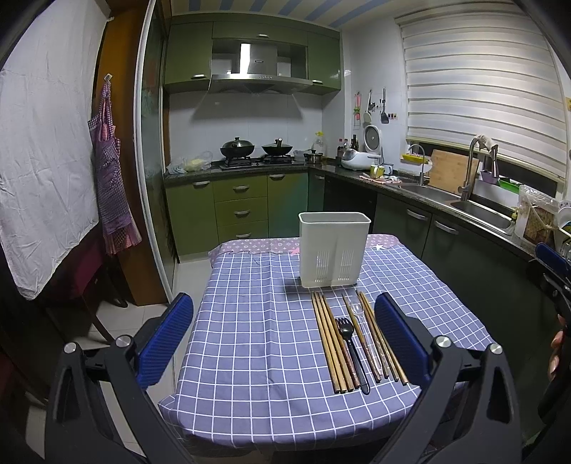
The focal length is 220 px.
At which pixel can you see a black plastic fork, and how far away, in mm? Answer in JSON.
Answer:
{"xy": [351, 349], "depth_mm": 323}

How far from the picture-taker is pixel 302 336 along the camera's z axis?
35.9 centimetres

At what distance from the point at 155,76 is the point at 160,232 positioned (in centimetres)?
126.7

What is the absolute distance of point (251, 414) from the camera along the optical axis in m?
0.221

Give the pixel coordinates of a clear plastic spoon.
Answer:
(364,329)

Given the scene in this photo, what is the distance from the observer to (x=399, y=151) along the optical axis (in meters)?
1.587

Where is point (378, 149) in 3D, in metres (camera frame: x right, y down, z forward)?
(0.840, -0.750, 1.713)

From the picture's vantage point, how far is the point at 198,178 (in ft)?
5.494

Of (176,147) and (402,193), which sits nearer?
(402,193)

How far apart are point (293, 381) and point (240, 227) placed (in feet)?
5.849

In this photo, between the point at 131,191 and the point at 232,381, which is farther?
the point at 131,191

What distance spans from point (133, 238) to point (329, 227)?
4.079ft

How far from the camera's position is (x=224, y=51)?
5.410ft

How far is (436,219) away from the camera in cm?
85.8

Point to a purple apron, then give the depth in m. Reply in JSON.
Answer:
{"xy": [110, 185], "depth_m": 0.900}

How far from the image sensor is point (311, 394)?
25.2cm

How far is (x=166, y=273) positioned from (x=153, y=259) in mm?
174

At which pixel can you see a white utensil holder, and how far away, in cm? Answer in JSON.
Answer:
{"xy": [333, 250], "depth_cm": 44.7}

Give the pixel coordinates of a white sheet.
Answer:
[43, 143]

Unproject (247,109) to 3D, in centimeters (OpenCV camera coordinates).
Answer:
(-38.4, -133.4, 205.9)

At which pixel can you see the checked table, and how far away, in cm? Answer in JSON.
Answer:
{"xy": [257, 342], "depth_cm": 34.6}

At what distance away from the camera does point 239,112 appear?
2.046 m

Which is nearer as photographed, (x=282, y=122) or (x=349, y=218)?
(x=349, y=218)
